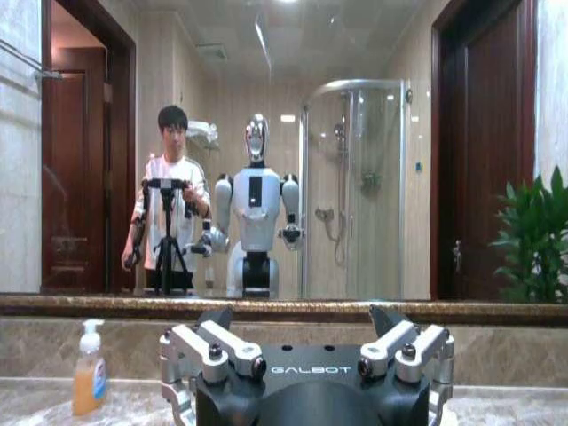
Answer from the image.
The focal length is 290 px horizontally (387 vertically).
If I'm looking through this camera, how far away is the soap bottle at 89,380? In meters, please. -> 0.667 m.
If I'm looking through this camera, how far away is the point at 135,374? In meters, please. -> 0.786 m.
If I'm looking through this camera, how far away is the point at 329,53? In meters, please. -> 2.717 m.
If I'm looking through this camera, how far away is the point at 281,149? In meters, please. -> 3.172 m.
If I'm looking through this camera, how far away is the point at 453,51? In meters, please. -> 1.844 m.
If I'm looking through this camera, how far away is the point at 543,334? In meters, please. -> 0.763 m.
